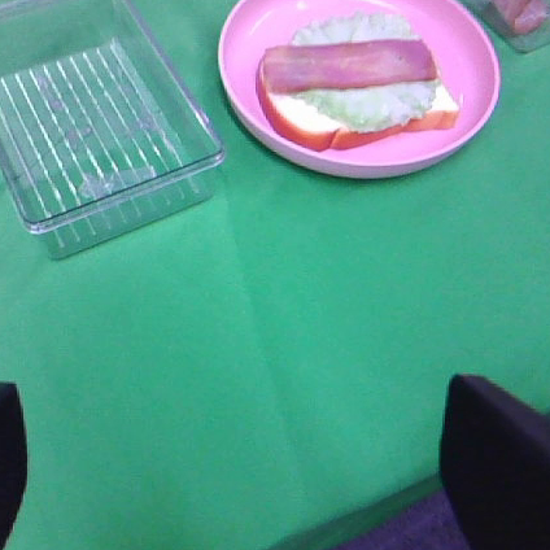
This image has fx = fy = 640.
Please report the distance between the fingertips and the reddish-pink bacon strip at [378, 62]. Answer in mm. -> 413 mm
